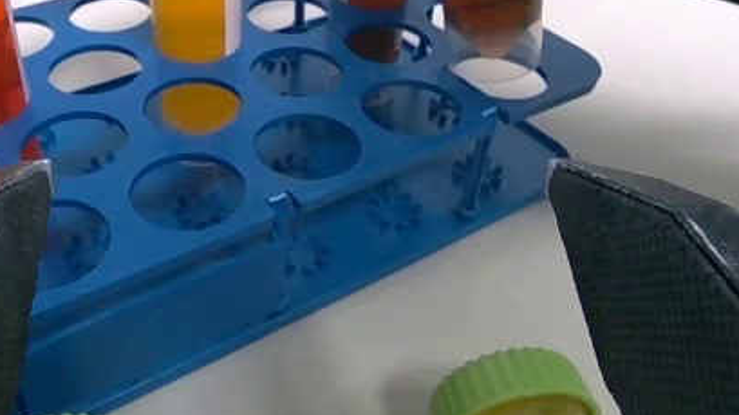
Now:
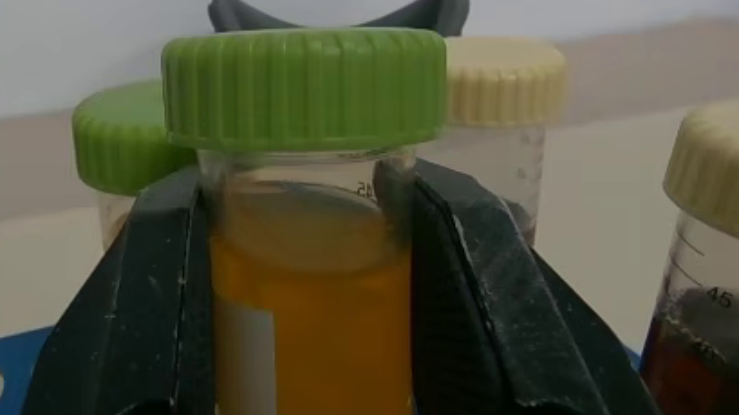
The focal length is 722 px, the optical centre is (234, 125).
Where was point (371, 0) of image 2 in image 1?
out of view
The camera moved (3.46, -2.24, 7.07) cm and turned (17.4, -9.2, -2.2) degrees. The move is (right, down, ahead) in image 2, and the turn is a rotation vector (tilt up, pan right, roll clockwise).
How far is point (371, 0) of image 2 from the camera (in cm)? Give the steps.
In image 1: out of view, so can't triangulate
Estimated depth ≈ 59.5 cm
